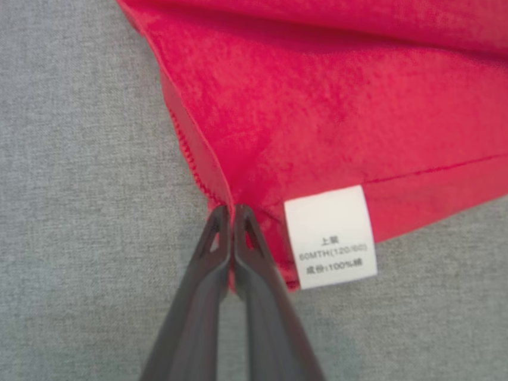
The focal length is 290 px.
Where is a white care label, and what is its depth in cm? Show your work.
Position in the image: (326, 216)
Opposite edges: (322, 192), (341, 282)
Size in the image = √((341 - 322)² + (282 - 192)²) = 92 px
Physical size ≈ 3.1 cm
Distance from the camera = focal length · physical size / size in the image = 290 · 3.1 / 92 = 9.8 cm
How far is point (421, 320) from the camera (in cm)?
11.4
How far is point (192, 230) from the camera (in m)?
0.121
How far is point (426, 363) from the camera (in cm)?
11.4
